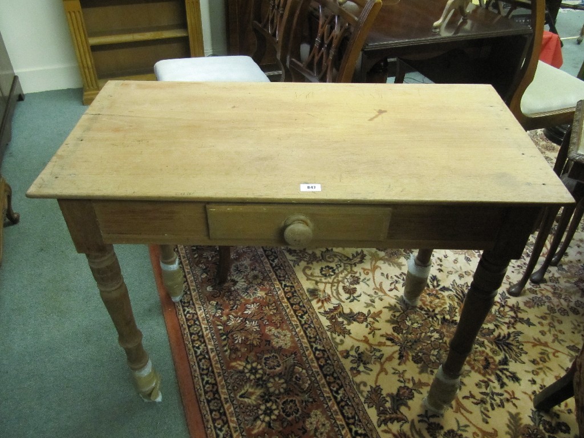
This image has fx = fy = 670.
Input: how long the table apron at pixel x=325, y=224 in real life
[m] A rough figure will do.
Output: about 0.9 m
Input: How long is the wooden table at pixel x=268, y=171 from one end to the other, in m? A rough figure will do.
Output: about 1.0 m
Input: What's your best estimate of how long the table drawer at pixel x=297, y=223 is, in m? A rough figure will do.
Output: about 0.3 m
